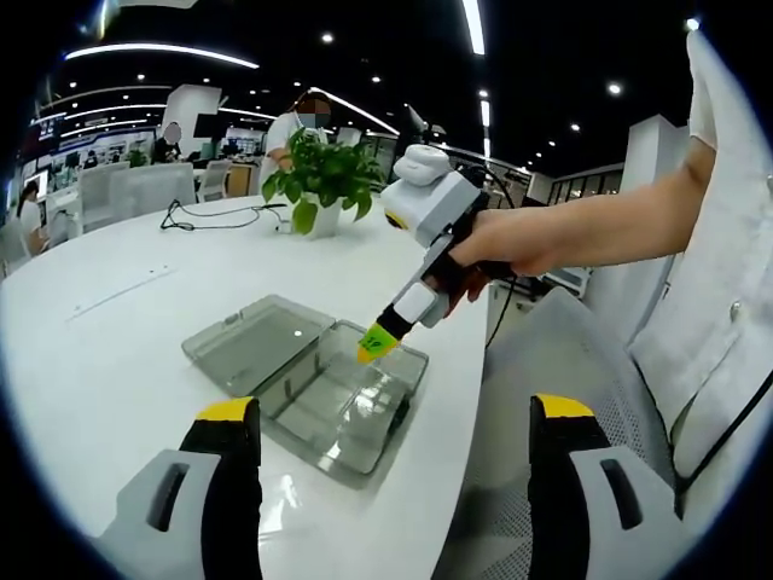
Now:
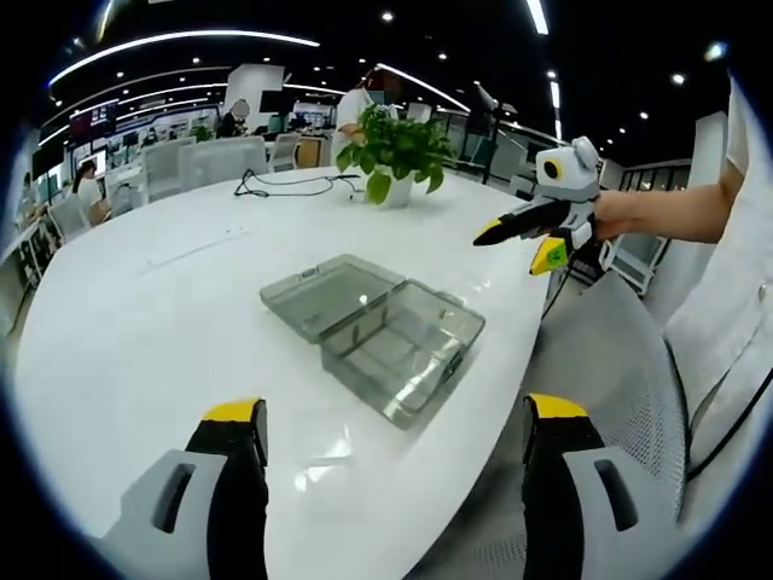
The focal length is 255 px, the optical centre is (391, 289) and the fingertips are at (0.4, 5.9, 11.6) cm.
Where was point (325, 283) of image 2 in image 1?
[251, 329]
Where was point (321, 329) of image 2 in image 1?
[252, 386]
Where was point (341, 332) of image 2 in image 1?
[272, 388]
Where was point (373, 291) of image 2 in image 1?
[304, 337]
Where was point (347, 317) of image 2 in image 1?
[275, 371]
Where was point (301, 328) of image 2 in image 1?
[227, 385]
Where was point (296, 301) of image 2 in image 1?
[221, 353]
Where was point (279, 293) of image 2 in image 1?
[202, 344]
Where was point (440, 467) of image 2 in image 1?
[406, 521]
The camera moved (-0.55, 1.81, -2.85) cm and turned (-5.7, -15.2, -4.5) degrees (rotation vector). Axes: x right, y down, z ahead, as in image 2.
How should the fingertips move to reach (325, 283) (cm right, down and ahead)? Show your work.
Same point in image 1: (251, 329)
Lens distortion: too large to triangulate
Estimated depth ≈ 34.1 cm
Right of the camera ≈ -9.1 cm
Down from the camera ≈ -0.8 cm
Offset = (right, down, depth) - fingertips = (-9.1, -0.8, 34.1) - (0.4, 5.9, 11.6) = (-9.5, -6.7, 22.5) cm
Between the fingers? no
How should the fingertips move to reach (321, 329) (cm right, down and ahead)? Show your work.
Same point in image 1: (252, 386)
Lens distortion: too large to triangulate
Estimated depth ≈ 26.2 cm
Right of the camera ≈ -7.4 cm
Down from the camera ≈ 4.3 cm
Offset = (right, down, depth) - fingertips = (-7.4, 4.3, 26.2) - (0.4, 5.9, 11.6) = (-7.8, -1.6, 14.6) cm
Between the fingers? no
